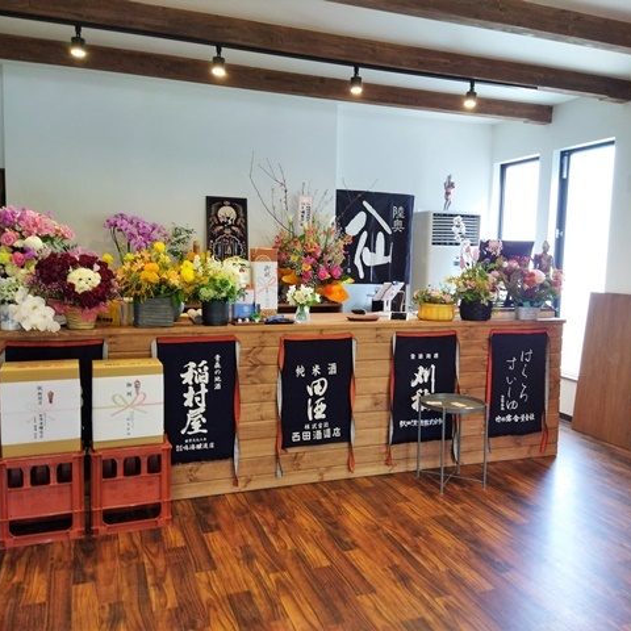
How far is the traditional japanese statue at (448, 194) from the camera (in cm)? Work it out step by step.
Endpoints: (449, 174), (448, 209)
Physical size ≈ 36.6 cm
Apparent size = √((449 − 448)² + (209 − 174)²) = 35 px
Focal length ≈ 660 px
Distance from the camera = focal length × physical size ÷ apparent size = 660 × 36.6 ÷ 35 = 690.2 cm
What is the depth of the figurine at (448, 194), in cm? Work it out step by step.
Endpoints: (449, 174), (449, 209)
Physical size ≈ 36.5 cm
Apparent size = 209 − 174 = 35 px
Distance from the camera = focal length × physical size ÷ apparent size = 660 × 36.5 ÷ 35 = 688.3 cm
